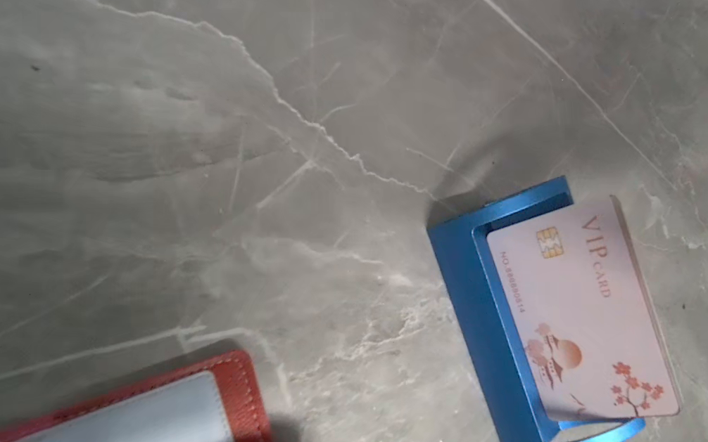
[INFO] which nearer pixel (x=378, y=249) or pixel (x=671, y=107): pixel (x=378, y=249)
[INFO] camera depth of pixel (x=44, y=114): 16.3 cm
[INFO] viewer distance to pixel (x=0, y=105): 15.9 cm
